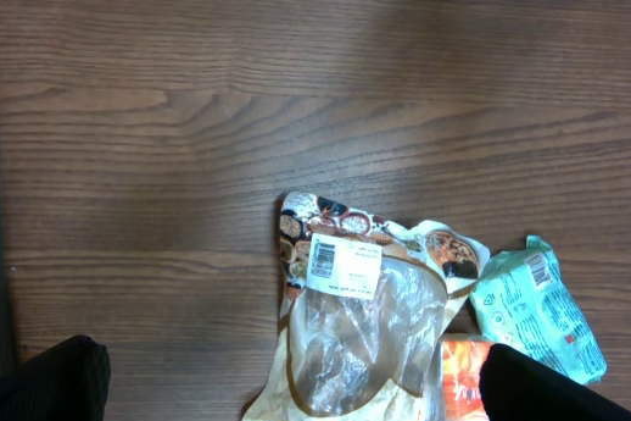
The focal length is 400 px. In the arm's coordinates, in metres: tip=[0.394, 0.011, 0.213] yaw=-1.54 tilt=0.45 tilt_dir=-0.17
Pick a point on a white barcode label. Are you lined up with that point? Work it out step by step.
White barcode label: at (345, 260)
Going straight down, the gripper lands at: (263, 259)
Offset right in the image ~ 0.054 m
Offset up in the image ~ 0.004 m
Image right, in the arm's axes = (cos(yaw), sin(yaw)) = (cos(-1.54), sin(-1.54)) = (0.031, -1.000)
Image up, in the arm's axes = (-sin(yaw), cos(yaw)) = (1.000, 0.031)
Move = offset right * image right + offset up * image up = 0.054 * (0.031, -1.000) + 0.004 * (1.000, 0.031) = (0.006, -0.054) m
New position = tip + move = (0.394, 0.011) + (0.006, -0.054) = (0.400, -0.043) m
Distance to move = sqrt(0.006**2 + (-0.054)**2) = 0.054 m
Lined up (within 0.02 m)? 0.054 >= 0.02, so no
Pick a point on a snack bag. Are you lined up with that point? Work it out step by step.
Snack bag: at (529, 315)
Going straight down, the gripper lands at: (263, 259)
Offset right in the image ~ 0.210 m
Offset up in the image ~ -0.042 m
Image right, in the arm's axes = (cos(yaw), sin(yaw)) = (cos(-1.54), sin(-1.54)) = (0.031, -1.000)
Image up, in the arm's axes = (-sin(yaw), cos(yaw)) = (1.000, 0.031)
Move = offset right * image right + offset up * image up = 0.210 * (0.031, -1.000) + (-0.042) * (1.000, 0.031) = (-0.035, -0.211) m
New position = tip + move = (0.394, 0.011) + (-0.035, -0.211) = (0.359, -0.200) m
Distance to move = sqrt((-0.035)**2 + (-0.211)**2) = 0.214 m
Lined up (within 0.02 m)? 0.214 >= 0.02, so no
